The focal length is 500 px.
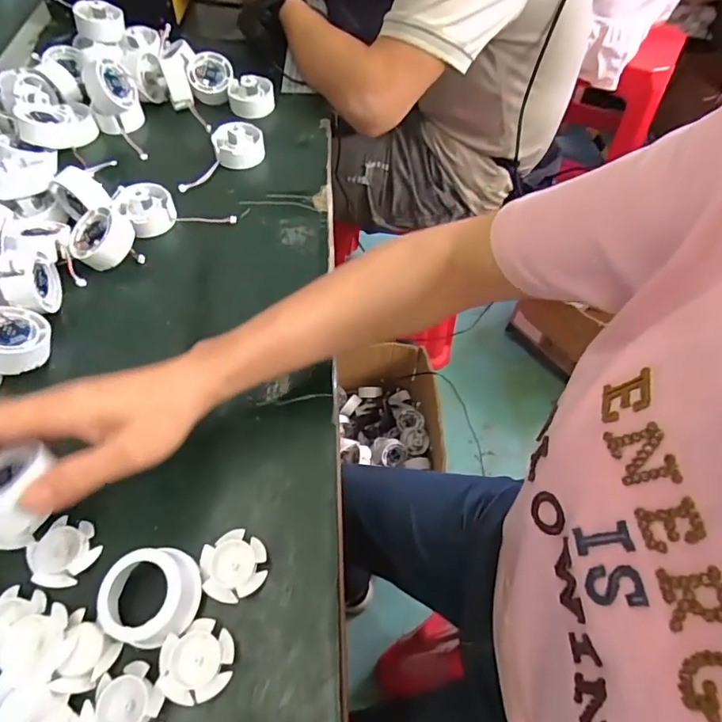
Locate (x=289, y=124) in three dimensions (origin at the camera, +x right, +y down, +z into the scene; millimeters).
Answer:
(-86, -283, 595)

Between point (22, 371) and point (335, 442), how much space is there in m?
0.25

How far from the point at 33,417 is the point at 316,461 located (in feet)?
0.60

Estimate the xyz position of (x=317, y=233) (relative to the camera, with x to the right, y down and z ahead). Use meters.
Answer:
(-0.043, -0.127, 0.493)

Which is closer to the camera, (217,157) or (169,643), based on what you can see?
(169,643)

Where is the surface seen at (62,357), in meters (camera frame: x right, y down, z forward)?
(-0.247, -0.003, 0.412)

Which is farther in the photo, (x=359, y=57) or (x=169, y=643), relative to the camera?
(x=359, y=57)

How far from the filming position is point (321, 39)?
0.60m

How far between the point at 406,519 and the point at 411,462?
0.38 meters

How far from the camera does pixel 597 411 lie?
236 mm

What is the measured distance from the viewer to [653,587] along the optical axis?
201 millimetres

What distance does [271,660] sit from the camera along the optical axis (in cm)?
29.5

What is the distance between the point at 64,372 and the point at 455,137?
666 millimetres

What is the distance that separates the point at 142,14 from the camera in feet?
2.34

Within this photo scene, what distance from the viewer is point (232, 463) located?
0.37m

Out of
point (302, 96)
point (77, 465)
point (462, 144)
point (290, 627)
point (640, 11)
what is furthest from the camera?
point (640, 11)

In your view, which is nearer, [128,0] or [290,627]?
[290,627]

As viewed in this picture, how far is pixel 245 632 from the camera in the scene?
30.2 cm

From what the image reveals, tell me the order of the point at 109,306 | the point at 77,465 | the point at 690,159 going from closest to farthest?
the point at 690,159 < the point at 77,465 < the point at 109,306

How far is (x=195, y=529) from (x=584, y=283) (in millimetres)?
291

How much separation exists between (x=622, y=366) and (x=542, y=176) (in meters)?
0.78

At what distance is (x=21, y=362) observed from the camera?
0.38m

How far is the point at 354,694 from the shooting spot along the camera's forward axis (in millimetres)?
892
